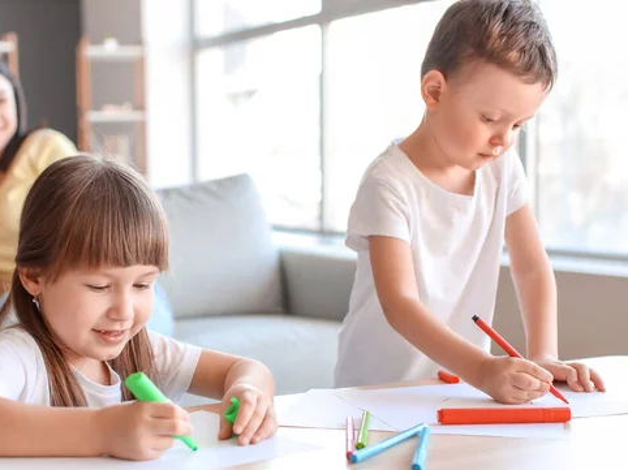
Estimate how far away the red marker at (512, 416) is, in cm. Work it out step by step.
Edge pixels: (437, 415), (571, 415)
Physical size parallel to the image plane ≈ 15.7 cm
Size in pixels = 571 − 437 = 134 px
Focal length ≈ 990 px
Depth = focal length × physical size ÷ size in pixels = 990 × 15.7 ÷ 134 = 116.0 cm
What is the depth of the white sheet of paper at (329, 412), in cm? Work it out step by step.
Edge pixels: (279, 424), (394, 428)
Physical size parallel to the image plane ≈ 14.1 cm
Size in pixels = √((394 − 279)² + (428 − 424)²) = 115 px
Depth = focal length × physical size ÷ size in pixels = 990 × 14.1 ÷ 115 = 121.4 cm
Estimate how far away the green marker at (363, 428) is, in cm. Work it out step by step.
Edge pixels: (366, 410), (357, 450)
Physical size parallel to the image plane ≈ 4.5 cm
Size in pixels = √((366 − 357)² + (450 − 410)²) = 41 px
Depth = focal length × physical size ÷ size in pixels = 990 × 4.5 ÷ 41 = 108.7 cm
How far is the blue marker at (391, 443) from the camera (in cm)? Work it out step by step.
Edge pixels: (350, 459), (428, 426)
Physical size parallel to the image plane ≈ 8.8 cm
Size in pixels = √((428 − 350)² + (459 − 426)²) = 85 px
Depth = focal length × physical size ÷ size in pixels = 990 × 8.8 ÷ 85 = 102.5 cm
